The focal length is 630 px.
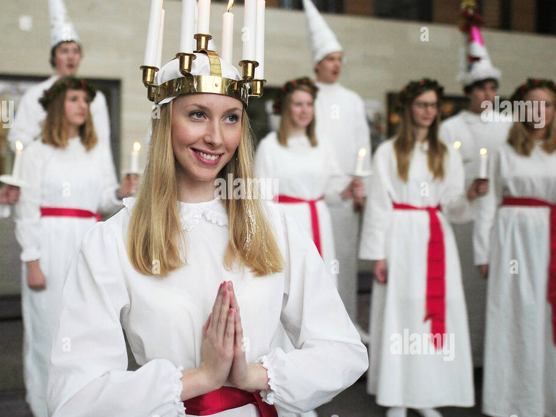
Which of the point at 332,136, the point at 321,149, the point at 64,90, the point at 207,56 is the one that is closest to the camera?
the point at 207,56

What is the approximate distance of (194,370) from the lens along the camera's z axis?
1.45 m

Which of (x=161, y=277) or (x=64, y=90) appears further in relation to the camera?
(x=64, y=90)

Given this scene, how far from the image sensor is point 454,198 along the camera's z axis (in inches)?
158

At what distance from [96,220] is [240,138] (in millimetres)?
2344

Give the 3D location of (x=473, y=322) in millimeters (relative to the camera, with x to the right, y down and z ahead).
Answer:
(1551, 904, 5045)

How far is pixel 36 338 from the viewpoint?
11.5ft

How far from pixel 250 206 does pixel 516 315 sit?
2.74 meters

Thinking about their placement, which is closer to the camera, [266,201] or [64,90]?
[266,201]

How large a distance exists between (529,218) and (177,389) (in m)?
2.99

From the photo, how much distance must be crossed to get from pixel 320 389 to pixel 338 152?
3930 mm

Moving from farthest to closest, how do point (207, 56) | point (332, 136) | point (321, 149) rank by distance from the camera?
point (332, 136)
point (321, 149)
point (207, 56)

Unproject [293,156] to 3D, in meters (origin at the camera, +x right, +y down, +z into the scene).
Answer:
(0.10, -0.35, 4.20)

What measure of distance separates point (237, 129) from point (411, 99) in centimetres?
264

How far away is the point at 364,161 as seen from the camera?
10.9 ft

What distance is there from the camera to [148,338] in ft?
5.01

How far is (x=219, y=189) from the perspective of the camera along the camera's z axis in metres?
1.72

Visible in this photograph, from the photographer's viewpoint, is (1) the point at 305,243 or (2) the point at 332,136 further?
(2) the point at 332,136

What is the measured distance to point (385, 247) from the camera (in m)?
4.02

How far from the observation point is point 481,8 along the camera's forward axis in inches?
399

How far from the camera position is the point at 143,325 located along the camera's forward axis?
5.02 ft

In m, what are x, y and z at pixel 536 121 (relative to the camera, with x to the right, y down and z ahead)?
(1.54, -0.52, 3.84)

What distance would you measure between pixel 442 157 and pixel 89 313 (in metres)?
3.03
